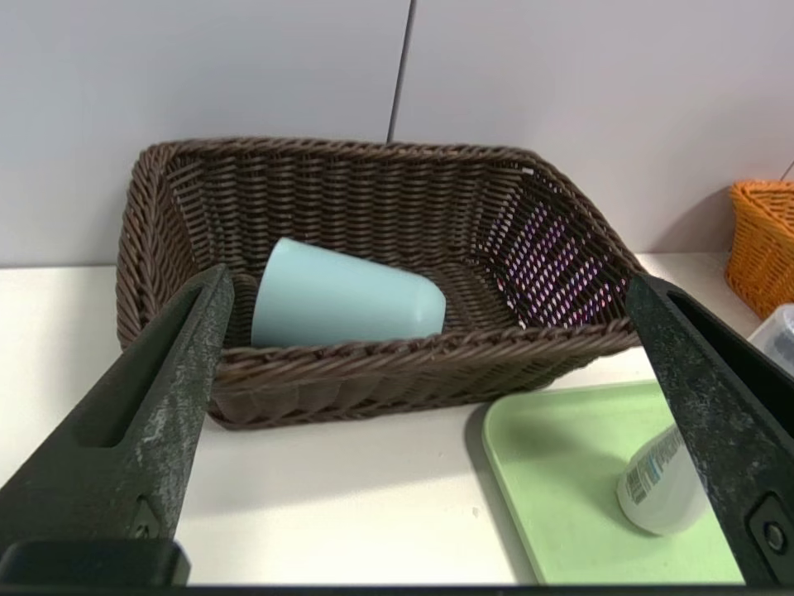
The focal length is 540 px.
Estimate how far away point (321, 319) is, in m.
0.294
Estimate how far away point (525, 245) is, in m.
0.417
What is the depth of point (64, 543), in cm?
5.7
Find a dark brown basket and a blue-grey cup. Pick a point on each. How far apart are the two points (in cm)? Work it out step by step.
Dark brown basket: at (371, 165), depth: about 38.1 cm
Blue-grey cup: at (345, 295), depth: about 29.7 cm
Difference across the image: about 9.5 cm
Depth difference = 38.1 - 29.7 = 8.4 cm
Total distance = sqrt(difference across the image^2 + depth difference^2) = sqrt(9.5^2 + 8.4^2) = 12.7 cm
